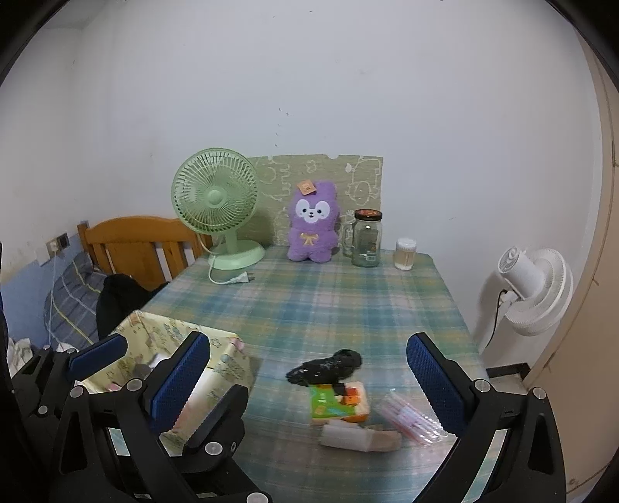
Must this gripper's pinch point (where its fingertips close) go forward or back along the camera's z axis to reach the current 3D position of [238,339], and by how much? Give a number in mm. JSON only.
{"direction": "forward", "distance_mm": 139}

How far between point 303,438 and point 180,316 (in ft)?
1.161

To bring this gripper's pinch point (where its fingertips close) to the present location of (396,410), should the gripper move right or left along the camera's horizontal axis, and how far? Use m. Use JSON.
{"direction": "right", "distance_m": 0.107}

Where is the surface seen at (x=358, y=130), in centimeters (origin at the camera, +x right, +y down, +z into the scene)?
(13.7, -36.7, 56.0)

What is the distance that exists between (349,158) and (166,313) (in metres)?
0.602

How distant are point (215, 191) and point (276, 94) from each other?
0.342 m

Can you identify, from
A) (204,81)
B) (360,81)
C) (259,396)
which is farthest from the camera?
(204,81)

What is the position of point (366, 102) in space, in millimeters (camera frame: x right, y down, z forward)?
(157, -440, 518)

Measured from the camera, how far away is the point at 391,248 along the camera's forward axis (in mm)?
698

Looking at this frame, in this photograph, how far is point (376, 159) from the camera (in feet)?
1.934

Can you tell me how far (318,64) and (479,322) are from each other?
1066 mm

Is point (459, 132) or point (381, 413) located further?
point (459, 132)

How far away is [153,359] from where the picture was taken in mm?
320

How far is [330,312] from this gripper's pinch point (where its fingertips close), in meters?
0.334

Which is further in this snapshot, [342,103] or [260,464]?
[342,103]

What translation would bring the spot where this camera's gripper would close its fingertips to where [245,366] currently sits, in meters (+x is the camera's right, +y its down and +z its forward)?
(-0.081, 0.092, 0.153)

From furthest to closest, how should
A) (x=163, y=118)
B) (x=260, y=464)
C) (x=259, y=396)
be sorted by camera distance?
1. (x=163, y=118)
2. (x=259, y=396)
3. (x=260, y=464)

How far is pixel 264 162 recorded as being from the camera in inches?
25.32

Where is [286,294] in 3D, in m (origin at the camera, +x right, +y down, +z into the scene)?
(-0.047, 0.060, 0.515)

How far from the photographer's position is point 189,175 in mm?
466

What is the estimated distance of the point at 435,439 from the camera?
0.204m

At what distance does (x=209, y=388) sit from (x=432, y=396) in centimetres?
20.7

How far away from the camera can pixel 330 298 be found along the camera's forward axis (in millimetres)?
494

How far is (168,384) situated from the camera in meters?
0.066

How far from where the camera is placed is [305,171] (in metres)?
0.639

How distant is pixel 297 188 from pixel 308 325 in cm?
38.8

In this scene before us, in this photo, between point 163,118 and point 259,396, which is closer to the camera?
point 259,396
